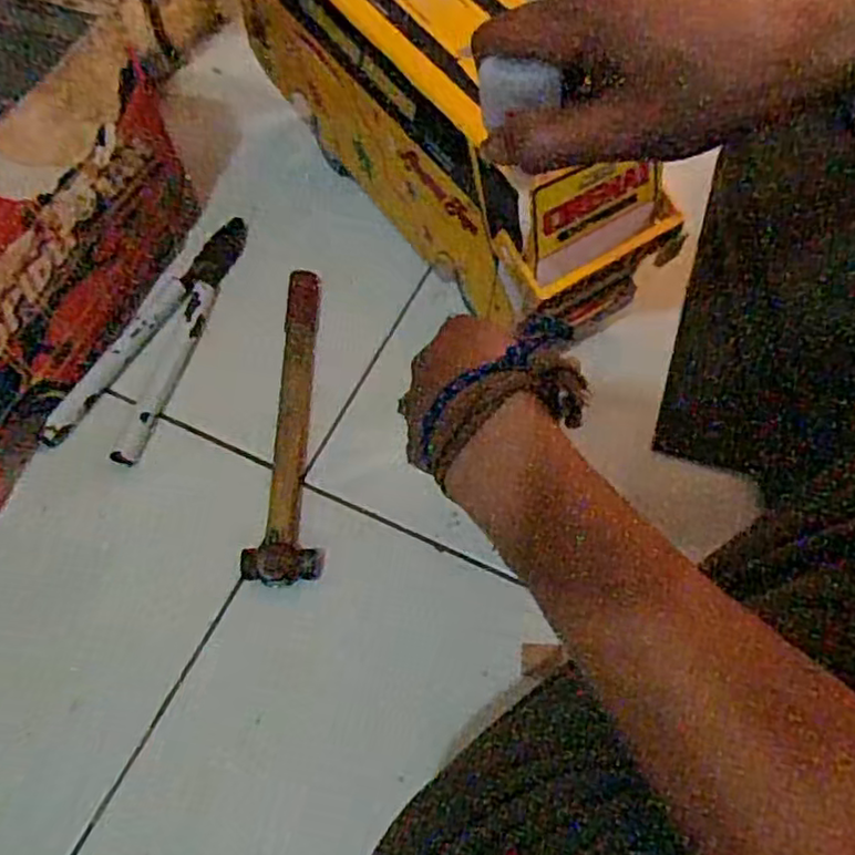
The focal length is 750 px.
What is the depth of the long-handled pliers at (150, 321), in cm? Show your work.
Edges: (236, 217), (114, 463)
Real size across the line of sight ≈ 20.5 cm
Size in the image = √((236 - 114)² + (463 - 217)²) = 275 px
Depth = focal length × real size / size in the image = 750 × 20.5 / 275 = 55.9 cm
